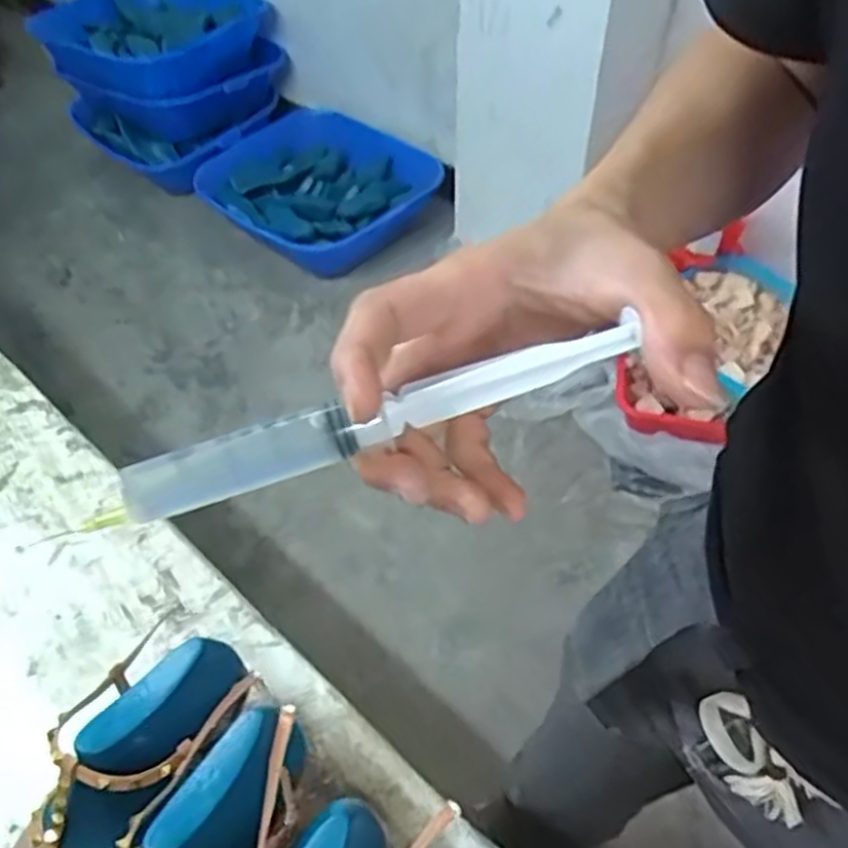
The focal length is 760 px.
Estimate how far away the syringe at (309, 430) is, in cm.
26.2
